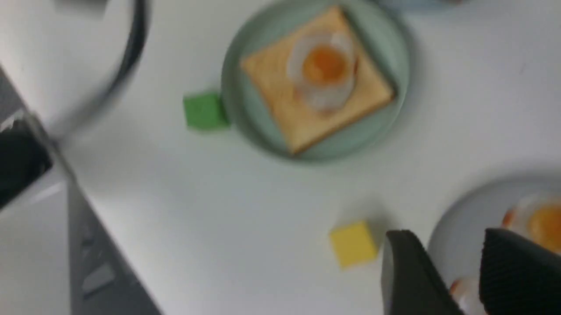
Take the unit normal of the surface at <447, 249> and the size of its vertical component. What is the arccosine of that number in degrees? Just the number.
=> 6
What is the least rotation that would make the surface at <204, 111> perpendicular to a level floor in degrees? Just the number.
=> 89
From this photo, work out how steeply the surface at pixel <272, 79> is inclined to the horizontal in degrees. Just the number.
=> 2
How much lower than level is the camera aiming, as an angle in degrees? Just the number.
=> 74
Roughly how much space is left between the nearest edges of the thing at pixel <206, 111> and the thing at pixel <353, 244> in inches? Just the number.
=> 5.9
